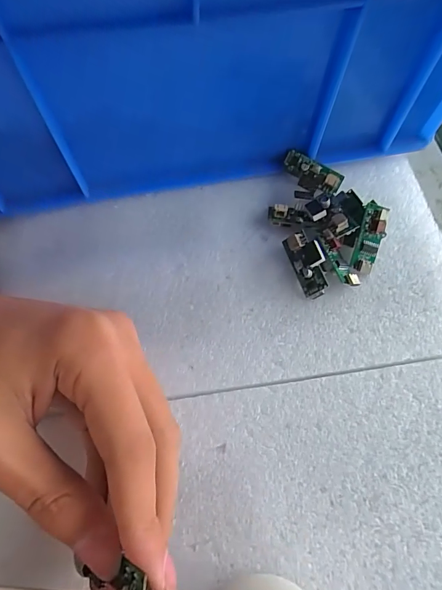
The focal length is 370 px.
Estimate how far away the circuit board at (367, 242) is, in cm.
21.0
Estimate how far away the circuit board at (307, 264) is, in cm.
20.4
